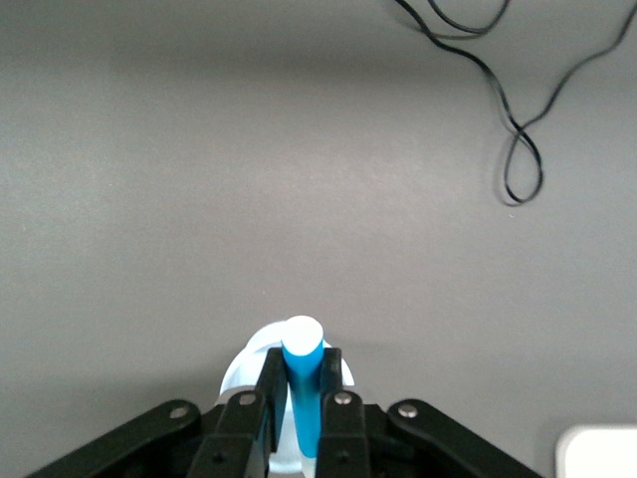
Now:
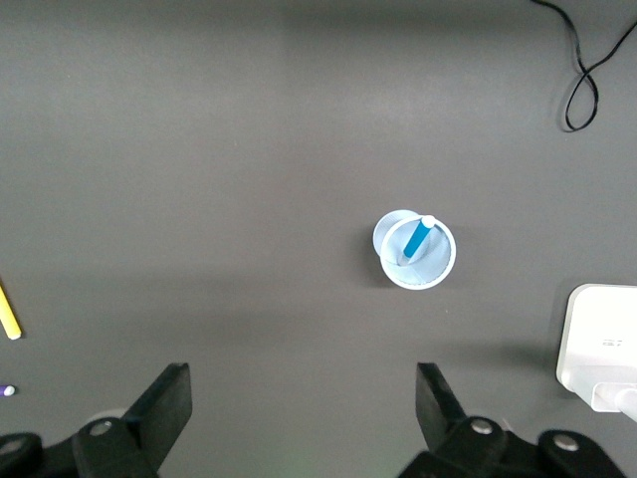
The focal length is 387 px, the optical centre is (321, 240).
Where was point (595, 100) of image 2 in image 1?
[539, 164]
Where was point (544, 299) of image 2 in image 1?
[520, 456]
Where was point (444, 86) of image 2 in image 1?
[337, 146]
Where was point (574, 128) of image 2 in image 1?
[520, 201]
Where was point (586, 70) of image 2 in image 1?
[520, 127]
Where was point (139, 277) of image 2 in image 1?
out of view
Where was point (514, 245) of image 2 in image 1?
[461, 371]
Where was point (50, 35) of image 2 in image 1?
out of view
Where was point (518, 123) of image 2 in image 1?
[443, 195]
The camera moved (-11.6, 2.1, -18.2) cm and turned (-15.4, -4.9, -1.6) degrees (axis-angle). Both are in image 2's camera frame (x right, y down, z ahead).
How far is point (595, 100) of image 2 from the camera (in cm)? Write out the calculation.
Same point in image 1: (539, 164)
Lens distortion: small
Without the rotation = (539, 164) rotated by (15.4, 4.9, 1.6) degrees = (614, 47)
Parallax in y = 47 - 100 = -53 px
Pixels from centre = 47 - 240 = -193 px
Depth = (focal length · move down - pixels from centre · move ahead) / parallax = (387 · 2.1 - (-193) · (-18.2)) / (-53) = (812.7 - 3512.6) / (-53) = -2699.9 / (-53) = 50.9 cm
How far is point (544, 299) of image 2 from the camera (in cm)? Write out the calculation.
Same point in image 1: (520, 456)
Lens distortion: small
Without the rotation = (520, 456) rotated by (15.4, 4.9, 1.6) degrees = (535, 347)
Parallax in y = 347 - 299 = 48 px
Pixels from centre = 347 - 240 = 107 px
Depth = (focal length · move down - pixels from centre · move ahead) / parallax = (387 · 2.1 - 107 · (-18.2)) / 48 = (812.7 - (-1947.4)) / 48 = 2760.1 / 48 = 57.5 cm
